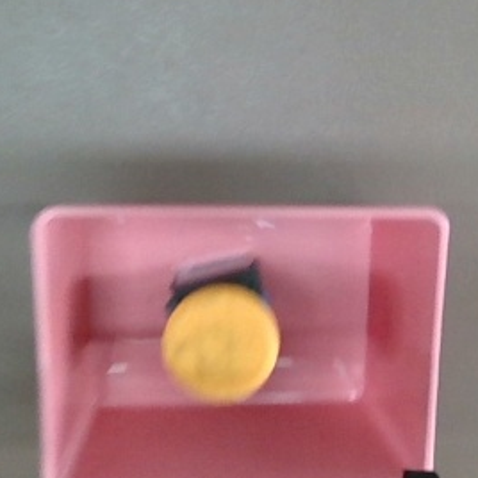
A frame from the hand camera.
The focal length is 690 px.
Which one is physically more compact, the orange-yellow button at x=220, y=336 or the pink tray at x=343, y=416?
orange-yellow button

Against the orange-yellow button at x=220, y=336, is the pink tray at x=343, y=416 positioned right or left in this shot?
right

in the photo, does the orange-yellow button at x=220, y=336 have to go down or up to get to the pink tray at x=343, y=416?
down

